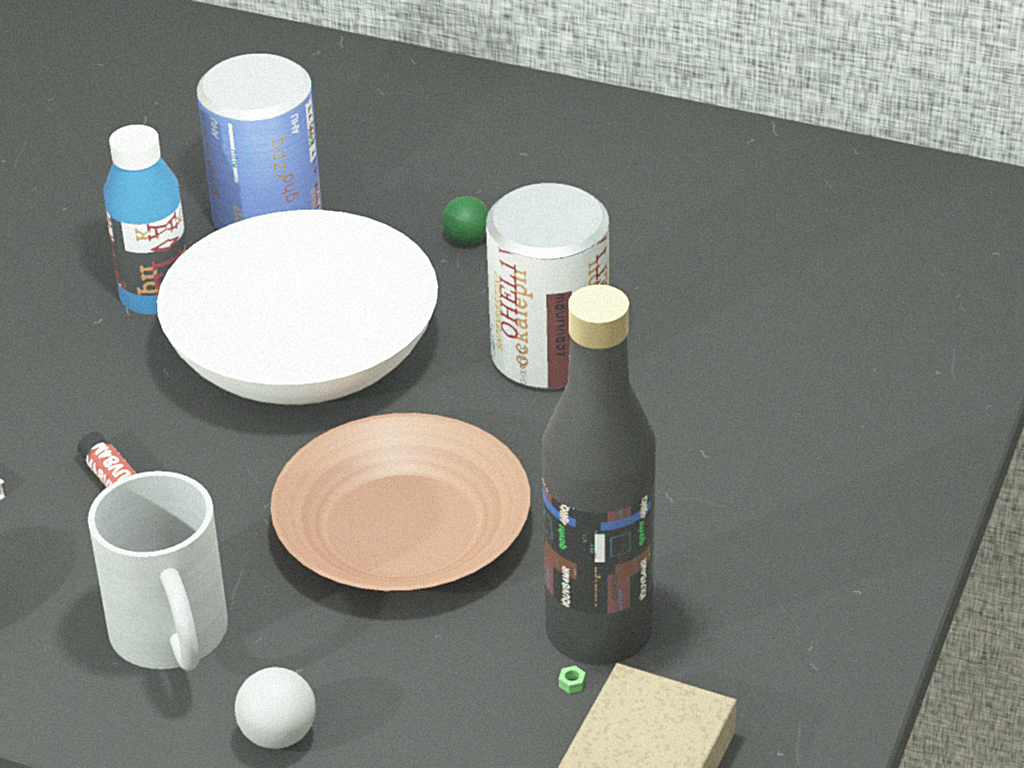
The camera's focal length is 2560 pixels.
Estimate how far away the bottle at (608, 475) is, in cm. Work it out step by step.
Physical size ≈ 5.9 cm
Edges: (542, 475), (654, 475)
Size in pixels = 654 - 542 = 112 px
Distance from the camera = focal length · physical size / size in pixels = 2560 · 5.9 / 112 = 134.9 cm
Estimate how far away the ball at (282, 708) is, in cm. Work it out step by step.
Physical size ≈ 4.2 cm
Edges: (235, 708), (315, 708)
Size in pixels = 315 - 235 = 80 px
Distance from the camera = focal length · physical size / size in pixels = 2560 · 4.2 / 80 = 134.4 cm
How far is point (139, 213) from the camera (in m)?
1.61
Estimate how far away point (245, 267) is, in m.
1.65
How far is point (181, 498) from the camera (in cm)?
142.0
